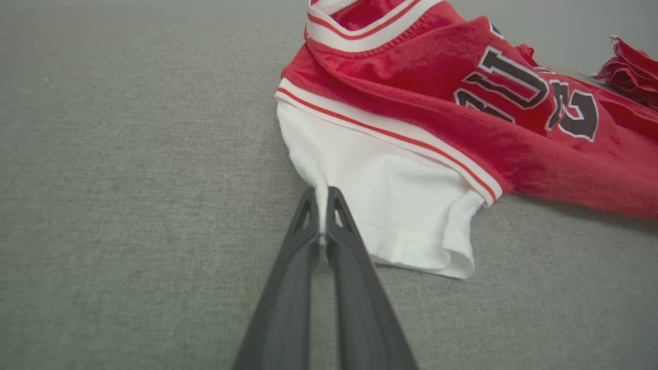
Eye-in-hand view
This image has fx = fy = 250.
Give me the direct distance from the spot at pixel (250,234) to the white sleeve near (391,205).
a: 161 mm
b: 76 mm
b

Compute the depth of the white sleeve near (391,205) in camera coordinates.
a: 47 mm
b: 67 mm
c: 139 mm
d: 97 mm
c

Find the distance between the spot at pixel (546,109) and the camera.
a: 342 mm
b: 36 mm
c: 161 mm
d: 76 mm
c

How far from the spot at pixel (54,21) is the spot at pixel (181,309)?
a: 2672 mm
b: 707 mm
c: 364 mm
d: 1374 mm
c

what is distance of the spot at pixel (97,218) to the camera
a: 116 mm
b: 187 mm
a

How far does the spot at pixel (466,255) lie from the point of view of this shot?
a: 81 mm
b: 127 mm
b

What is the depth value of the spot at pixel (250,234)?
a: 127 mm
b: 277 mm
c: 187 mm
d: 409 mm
a

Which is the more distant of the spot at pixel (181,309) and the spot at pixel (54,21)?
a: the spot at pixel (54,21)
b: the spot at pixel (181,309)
a

